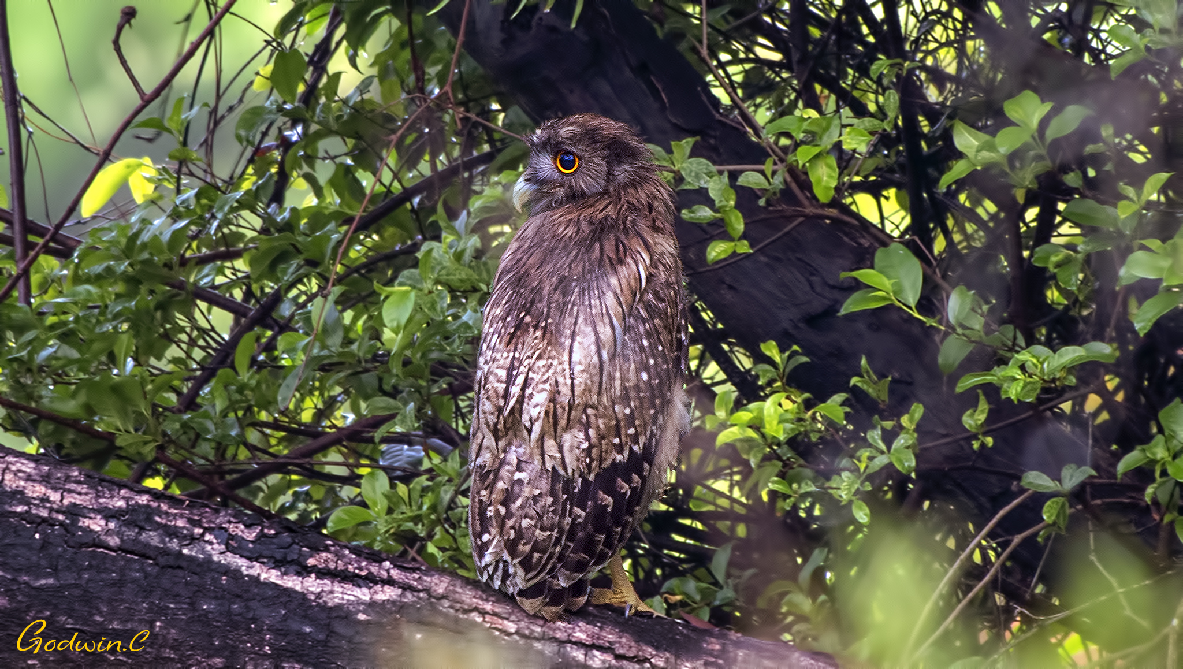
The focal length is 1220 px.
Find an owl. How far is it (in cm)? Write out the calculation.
Position in the image: (579, 370)
Edge pixels: (547, 618), (603, 117)
Apparent size = √((603 − 547)² + (618 − 117)²) = 504 px
Actual size ≈ 48.0 cm
Distance = focal length × actual size ÷ apparent size = 1220 × 48.0 ÷ 504 = 116.2 cm
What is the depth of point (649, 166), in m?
1.254
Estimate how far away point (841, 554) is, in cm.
135.0
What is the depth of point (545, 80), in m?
1.316
